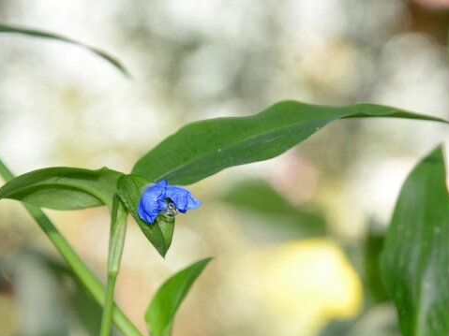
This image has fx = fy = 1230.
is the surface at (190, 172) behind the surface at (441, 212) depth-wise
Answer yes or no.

No.

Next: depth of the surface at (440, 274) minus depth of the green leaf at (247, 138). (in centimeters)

5.8 cm.

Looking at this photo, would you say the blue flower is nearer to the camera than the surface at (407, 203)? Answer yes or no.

Yes.

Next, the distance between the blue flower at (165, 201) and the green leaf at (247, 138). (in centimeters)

3.8 cm.

